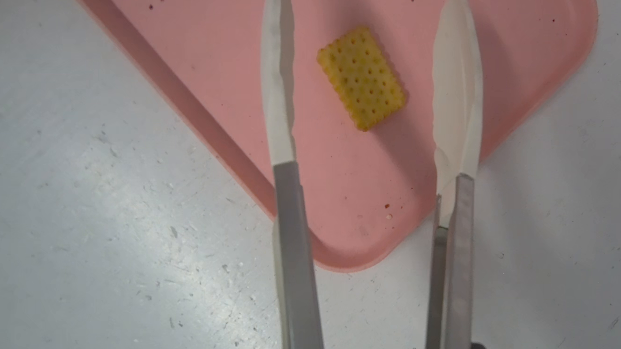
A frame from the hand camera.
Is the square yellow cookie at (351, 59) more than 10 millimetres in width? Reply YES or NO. YES
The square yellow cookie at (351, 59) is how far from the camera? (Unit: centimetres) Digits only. 17
